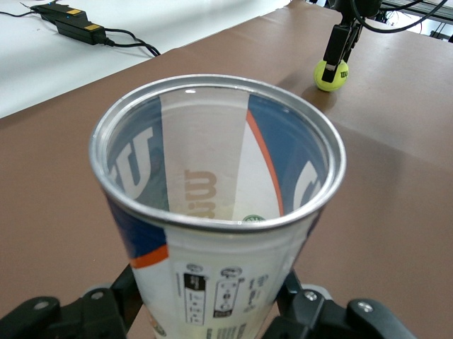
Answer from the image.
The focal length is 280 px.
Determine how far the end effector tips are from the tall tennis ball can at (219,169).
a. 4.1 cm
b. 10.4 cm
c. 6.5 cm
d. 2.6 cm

c

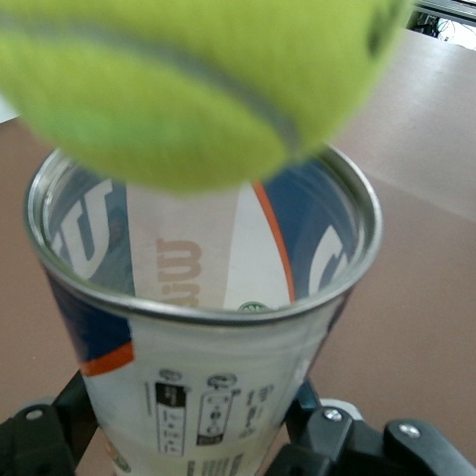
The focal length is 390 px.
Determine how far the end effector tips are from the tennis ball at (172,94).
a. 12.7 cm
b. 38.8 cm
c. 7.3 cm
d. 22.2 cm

a

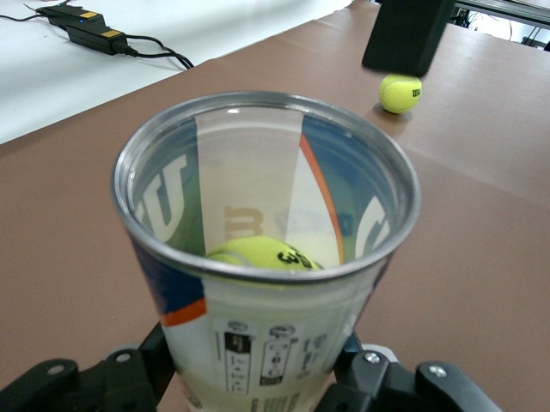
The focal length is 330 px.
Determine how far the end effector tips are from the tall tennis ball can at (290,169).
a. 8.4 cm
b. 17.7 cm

a

